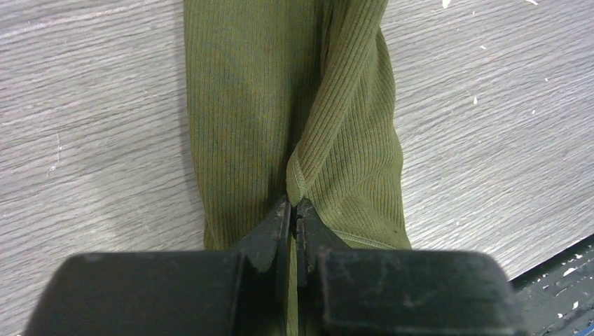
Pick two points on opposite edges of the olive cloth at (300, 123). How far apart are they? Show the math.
Real span ≈ 10.2 cm
Edge pixels: (190, 128), (391, 120)
Apparent span = √((391 − 190)² + (128 − 120)²) = 201 px
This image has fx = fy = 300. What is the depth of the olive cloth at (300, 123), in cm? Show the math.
Depth = focal length × real span / apparent span = 300 × 10.2 / 201 = 15.2 cm
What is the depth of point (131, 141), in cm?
13.8
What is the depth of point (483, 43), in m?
0.186
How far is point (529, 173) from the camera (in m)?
0.205
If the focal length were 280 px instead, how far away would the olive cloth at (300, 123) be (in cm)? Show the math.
Depth = focal length × real span / apparent span = 280 × 10.2 / 201 = 14.2 cm
